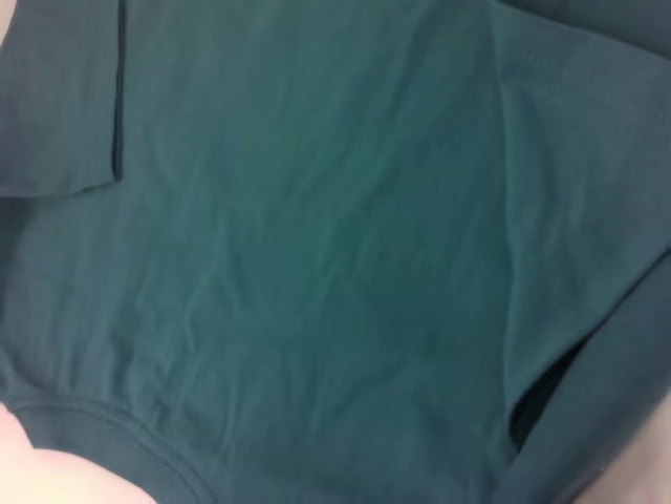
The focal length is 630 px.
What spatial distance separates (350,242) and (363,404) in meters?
0.065

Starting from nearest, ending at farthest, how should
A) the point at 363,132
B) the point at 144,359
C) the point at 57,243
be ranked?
the point at 363,132, the point at 144,359, the point at 57,243

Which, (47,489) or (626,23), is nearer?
(626,23)

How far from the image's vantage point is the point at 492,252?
0.748ft

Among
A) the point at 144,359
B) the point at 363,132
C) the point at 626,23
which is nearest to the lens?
the point at 626,23

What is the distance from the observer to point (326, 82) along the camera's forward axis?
286 millimetres

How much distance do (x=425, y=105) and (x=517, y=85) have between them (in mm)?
37

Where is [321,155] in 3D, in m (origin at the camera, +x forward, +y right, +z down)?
(0.279, -0.009, -0.043)

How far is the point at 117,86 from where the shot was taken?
36.9 cm

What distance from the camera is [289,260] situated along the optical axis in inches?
10.92

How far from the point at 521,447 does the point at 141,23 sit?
1.009 feet

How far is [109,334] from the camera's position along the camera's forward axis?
0.331m

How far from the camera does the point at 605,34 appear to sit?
219 millimetres

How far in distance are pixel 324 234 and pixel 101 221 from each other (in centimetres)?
15.1

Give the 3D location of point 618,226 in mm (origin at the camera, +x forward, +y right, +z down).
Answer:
(205, 88, -9)

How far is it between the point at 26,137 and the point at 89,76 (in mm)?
61

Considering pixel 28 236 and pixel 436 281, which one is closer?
pixel 436 281

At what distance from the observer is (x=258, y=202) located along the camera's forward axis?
0.294 m

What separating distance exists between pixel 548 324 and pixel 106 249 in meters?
0.240

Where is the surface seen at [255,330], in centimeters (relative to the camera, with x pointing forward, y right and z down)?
(28.1, -3.9, 3.4)

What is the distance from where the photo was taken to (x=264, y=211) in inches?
11.44

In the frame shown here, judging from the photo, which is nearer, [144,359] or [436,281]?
[436,281]

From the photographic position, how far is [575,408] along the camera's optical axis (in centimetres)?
20.1
